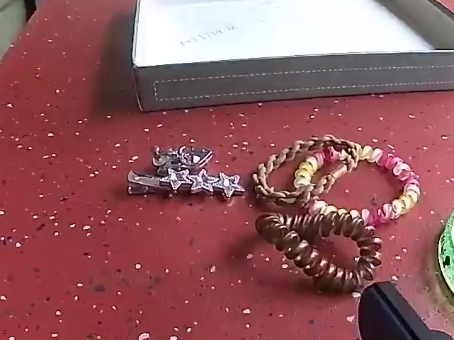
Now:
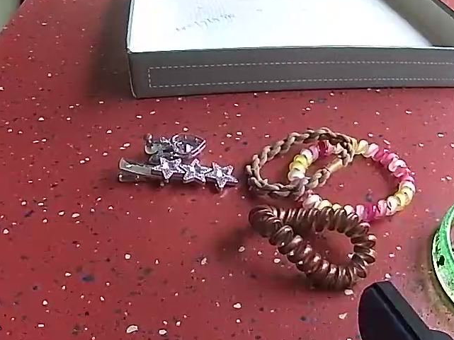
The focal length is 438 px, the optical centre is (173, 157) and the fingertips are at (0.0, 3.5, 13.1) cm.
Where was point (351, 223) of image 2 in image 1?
[357, 227]
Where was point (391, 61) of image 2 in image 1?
[394, 66]
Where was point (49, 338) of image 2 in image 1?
out of view
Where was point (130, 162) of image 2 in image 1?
[139, 175]
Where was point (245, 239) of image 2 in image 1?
[253, 246]
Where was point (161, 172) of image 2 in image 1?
[169, 183]
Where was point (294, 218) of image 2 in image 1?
[300, 224]
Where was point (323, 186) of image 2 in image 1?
[328, 192]
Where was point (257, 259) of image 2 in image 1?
[265, 265]
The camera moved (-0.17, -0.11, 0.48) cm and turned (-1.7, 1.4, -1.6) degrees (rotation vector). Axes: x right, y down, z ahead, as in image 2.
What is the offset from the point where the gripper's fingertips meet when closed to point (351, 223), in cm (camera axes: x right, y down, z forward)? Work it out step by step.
In image 1: (357, 227)
Lens distortion: too large to triangulate
Depth ≈ 18.6 cm
Right of the camera ≈ 8.1 cm
Down from the camera ≈ 3.0 cm
From the fingertips = (right, down, depth) - fingertips = (8.1, 3.0, 18.6) - (0.0, 3.5, 13.1) = (8.1, -0.5, 5.5) cm
Between the fingers? no
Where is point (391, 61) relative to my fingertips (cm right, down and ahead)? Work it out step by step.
In image 1: (394, 66)
Lens distortion: too large to triangulate
Depth ≈ 27.8 cm
Right of the camera ≈ 15.5 cm
Down from the camera ≈ -6.8 cm
From the fingertips = (right, down, depth) - fingertips = (15.5, -6.8, 27.8) - (0.0, 3.5, 13.1) = (15.5, -10.3, 14.7) cm
Between the fingers? no
